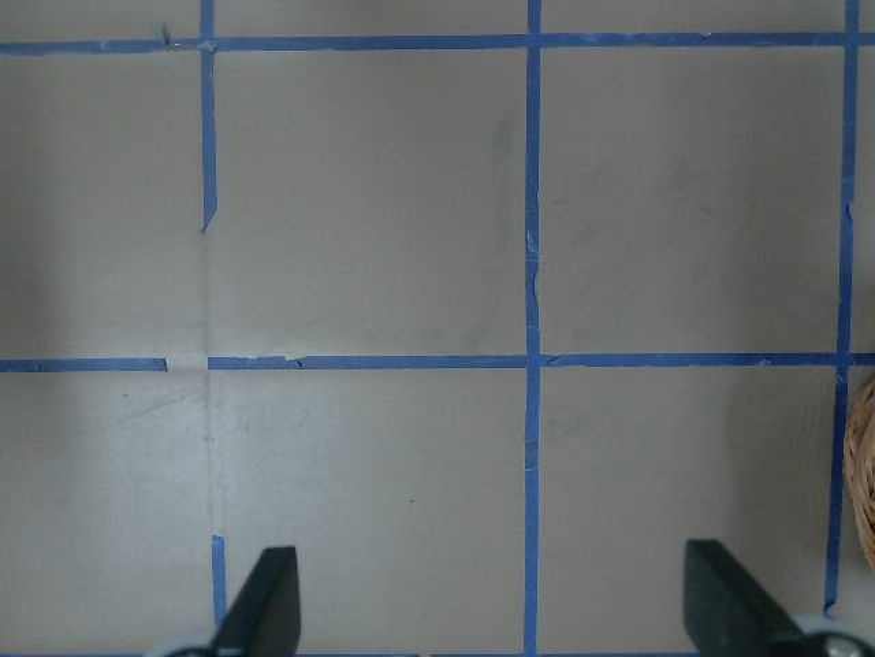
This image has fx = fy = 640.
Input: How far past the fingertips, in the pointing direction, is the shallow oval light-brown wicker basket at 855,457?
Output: 29.2 centimetres
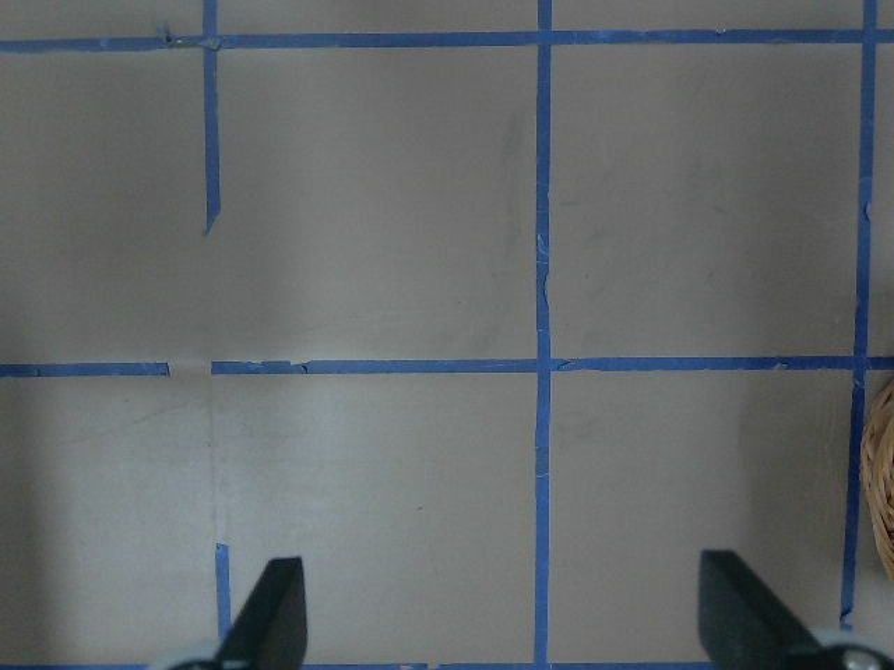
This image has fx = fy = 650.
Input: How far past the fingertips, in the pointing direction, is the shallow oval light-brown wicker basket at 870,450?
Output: 30.8 centimetres
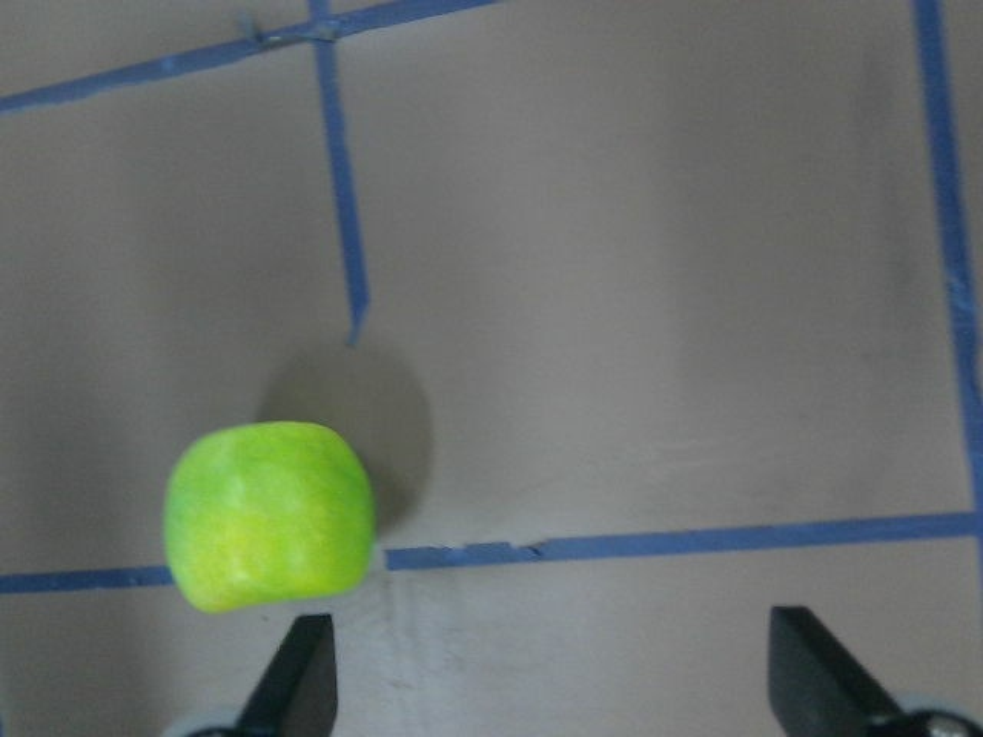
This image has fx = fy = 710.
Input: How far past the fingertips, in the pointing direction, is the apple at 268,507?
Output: 10.4 centimetres
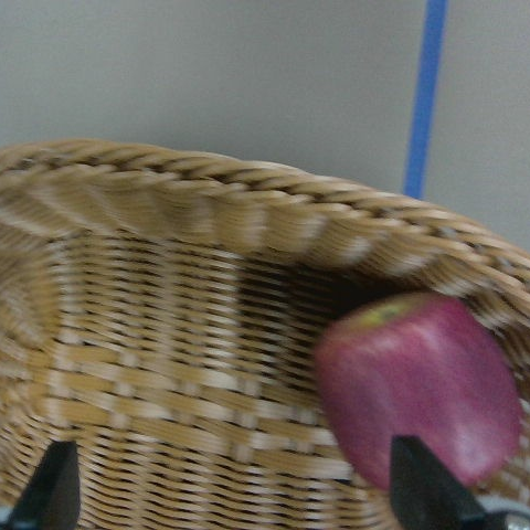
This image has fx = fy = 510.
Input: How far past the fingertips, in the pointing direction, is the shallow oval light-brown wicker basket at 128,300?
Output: 10.2 centimetres
